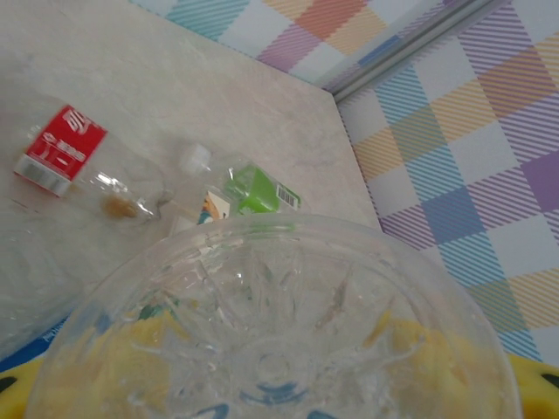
I'd like to know the distance between pixel [472, 103] and pixel [424, 191]. Measure in cm. Leave out the unit.
17.8

I'd like to know the distance between pixel [506, 28] and pixel [467, 361]. Measure in cm. Leave out the unit.
71.2

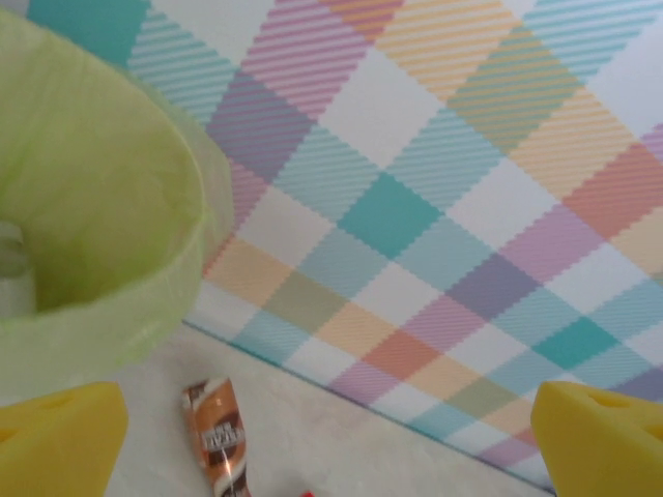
I'd like to know the distance between pixel [593, 303] and pixel [155, 418]. Measure in cm. Leave out the unit.
56.2

I'd like to know the distance between pixel [309, 191] and pixel [625, 184]. Measure in cm. Leave out the unit.
33.4

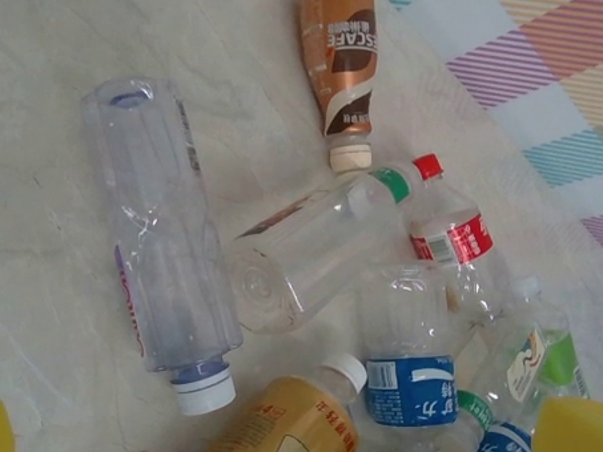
I'd like to know the distance between pixel [519, 285] and pixel [593, 275]. Measure in cm. Leave out the unit.
29.6

I'd like to know the distance between pixel [191, 420] and pixel [205, 290]. Measure in cm. Leave out the unit.
8.7

